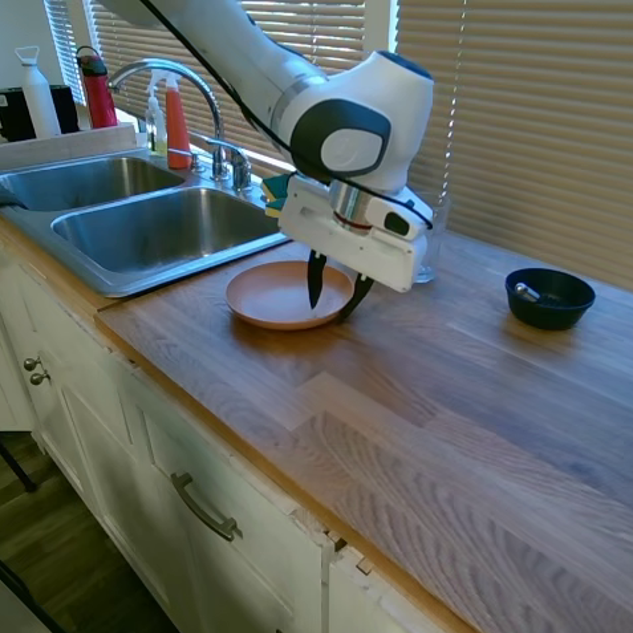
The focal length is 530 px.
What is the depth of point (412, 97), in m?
0.54
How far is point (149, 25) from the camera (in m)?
0.40
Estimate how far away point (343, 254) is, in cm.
67.8
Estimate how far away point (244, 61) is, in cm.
54.4
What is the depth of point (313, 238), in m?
0.69
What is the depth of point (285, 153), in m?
0.53
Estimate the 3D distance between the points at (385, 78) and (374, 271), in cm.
23.0
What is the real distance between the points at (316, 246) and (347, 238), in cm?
4.8
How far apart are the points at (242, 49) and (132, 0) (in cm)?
18.2
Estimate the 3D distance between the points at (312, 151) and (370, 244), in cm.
17.6
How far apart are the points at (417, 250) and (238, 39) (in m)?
0.29
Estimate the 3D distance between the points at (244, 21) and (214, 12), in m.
0.04
